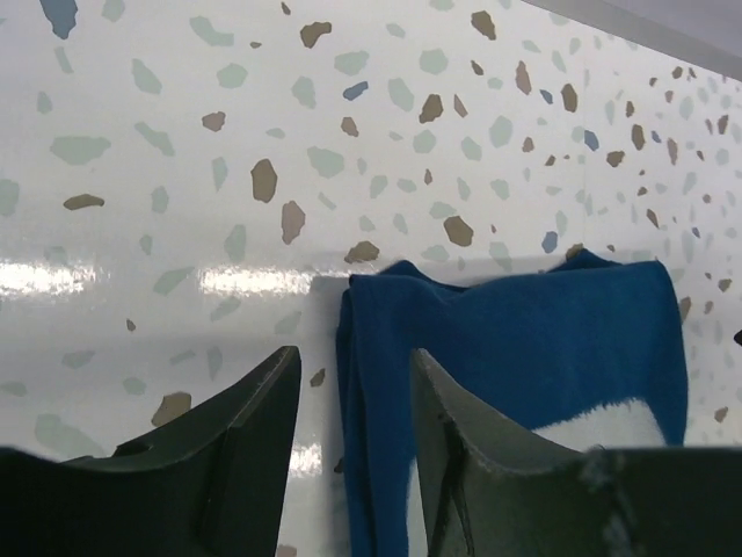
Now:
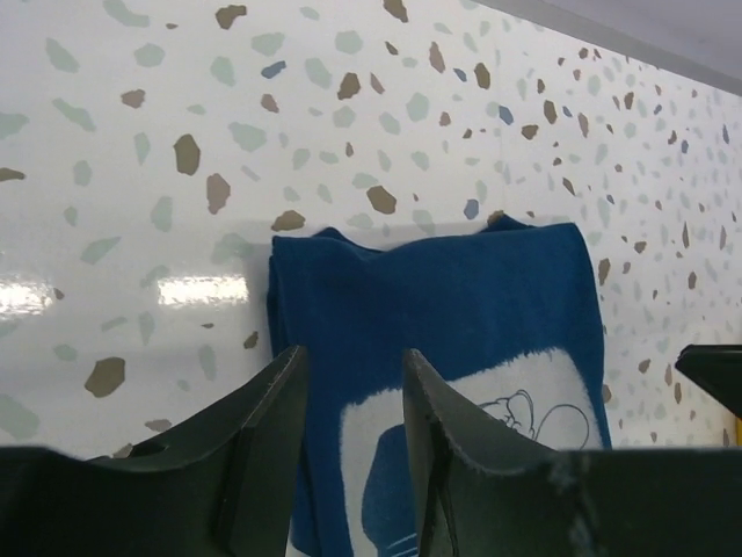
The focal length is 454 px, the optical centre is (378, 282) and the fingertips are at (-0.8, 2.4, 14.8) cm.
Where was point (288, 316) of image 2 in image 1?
[360, 359]
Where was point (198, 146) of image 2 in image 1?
[276, 172]
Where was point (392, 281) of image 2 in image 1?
[470, 325]
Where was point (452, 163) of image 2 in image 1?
[533, 192]
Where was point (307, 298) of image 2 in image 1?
[382, 342]
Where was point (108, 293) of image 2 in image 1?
[178, 325]
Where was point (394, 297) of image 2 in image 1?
[471, 342]
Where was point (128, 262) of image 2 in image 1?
[199, 294]
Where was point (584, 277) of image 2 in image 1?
[671, 322]
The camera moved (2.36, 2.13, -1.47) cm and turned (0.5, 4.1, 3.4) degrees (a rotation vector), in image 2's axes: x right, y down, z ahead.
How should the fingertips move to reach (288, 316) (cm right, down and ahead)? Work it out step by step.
Same point in image 1: (360, 359)
Lens distortion: small
Without the rotation = (360, 359) rotated by (-0.5, -4.1, -3.4) degrees = (332, 365)
Parallax in y = 365 - 316 = 49 px
Pixels from centre = 365 - 282 = 83 px
Depth = (focal length · move down - pixels from centre · move ahead) / parallax = (454 · 2.13 - 83 · (-1.47)) / 49 = (967.02 - (-122.01)) / 49 = 1089.03 / 49 = 22.2 cm
Right of the camera = (x - centre x) · depth / focal length = (288 - 378) · 22.2 / 454 = -4.4 cm
Down from the camera = (y - centre y) · depth / focal length = (316 - 282) · 22.2 / 454 = 1.7 cm
From the fingertips = (right, down, depth) - fingertips = (-4.4, 1.7, 22.2) - (-0.8, 2.4, 14.8) = (-3.6, -0.7, 7.4) cm
Between the fingers? no
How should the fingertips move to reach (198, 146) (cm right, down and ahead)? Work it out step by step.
Same point in image 1: (276, 172)
Lens distortion: small
Without the rotation = (276, 172) rotated by (-0.5, -4.1, -3.4) degrees = (235, 181)
Parallax in x = 235 - 198 = 37 px
Pixels from centre = 235 - 378 = -143 px
Depth = (focal length · move right - pixels from centre · move ahead) / parallax = (454 · 2.36 - (-143) · (-1.47)) / 37 = (1071.44 - 210.21) / 37 = 861.23 / 37 = 23.3 cm
Right of the camera = (x - centre x) · depth / focal length = (198 - 378) · 23.3 / 454 = -9.2 cm
Down from the camera = (y - centre y) · depth / focal length = (146 - 282) · 23.3 / 454 = -7.0 cm
From the fingertips = (right, down, depth) - fingertips = (-9.2, -7.0, 23.3) - (-0.8, 2.4, 14.8) = (-8.4, -9.4, 8.5) cm
Between the fingers? no
